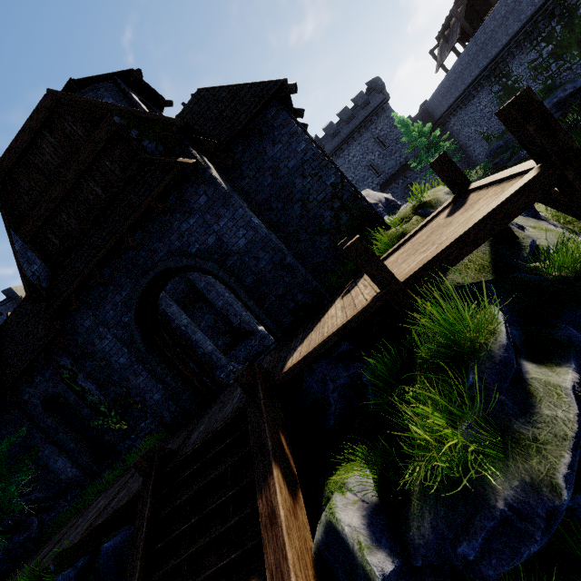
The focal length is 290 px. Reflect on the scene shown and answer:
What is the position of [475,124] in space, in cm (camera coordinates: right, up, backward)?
(2184, 1959, -3434)

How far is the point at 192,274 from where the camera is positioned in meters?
16.7

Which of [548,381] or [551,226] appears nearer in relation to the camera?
[548,381]

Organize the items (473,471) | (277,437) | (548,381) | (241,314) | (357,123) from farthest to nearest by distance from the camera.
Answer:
(357,123), (241,314), (277,437), (548,381), (473,471)

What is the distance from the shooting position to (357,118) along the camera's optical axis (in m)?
38.2

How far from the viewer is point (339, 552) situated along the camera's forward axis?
3.10 meters

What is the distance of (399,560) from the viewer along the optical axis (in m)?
2.80

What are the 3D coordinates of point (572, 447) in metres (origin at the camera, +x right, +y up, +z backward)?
(2.52, -1.40, -2.60)

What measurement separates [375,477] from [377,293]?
2634mm

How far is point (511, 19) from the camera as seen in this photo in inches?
867

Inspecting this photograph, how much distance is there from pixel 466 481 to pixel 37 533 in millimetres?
15300

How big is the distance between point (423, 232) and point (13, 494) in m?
15.8

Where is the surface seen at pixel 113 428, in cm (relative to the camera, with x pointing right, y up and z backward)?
(-762, -593, -1253)

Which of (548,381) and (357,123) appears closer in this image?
(548,381)

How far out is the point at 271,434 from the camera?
14.7 feet

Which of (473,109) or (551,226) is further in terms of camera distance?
(473,109)

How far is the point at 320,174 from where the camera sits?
992 cm

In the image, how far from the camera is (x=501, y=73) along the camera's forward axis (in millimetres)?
26672

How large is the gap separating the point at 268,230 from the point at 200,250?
1.92 m

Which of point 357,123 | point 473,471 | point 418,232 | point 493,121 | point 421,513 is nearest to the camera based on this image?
point 473,471

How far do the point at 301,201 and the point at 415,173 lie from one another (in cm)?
3532

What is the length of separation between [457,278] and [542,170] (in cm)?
302

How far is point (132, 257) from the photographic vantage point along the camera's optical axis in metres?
8.09
